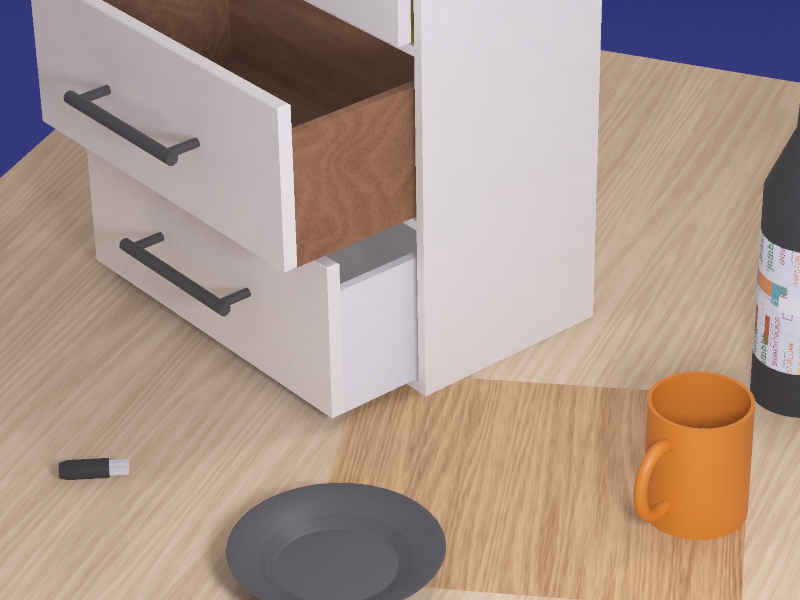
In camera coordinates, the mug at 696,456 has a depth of 1.86 m.
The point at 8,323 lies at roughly 2.17 m from the camera.
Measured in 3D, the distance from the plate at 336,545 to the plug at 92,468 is 0.21 m.
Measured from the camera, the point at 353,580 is 1.86 m away.
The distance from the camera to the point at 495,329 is 2.09 m.
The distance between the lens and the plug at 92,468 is 1.97 m.
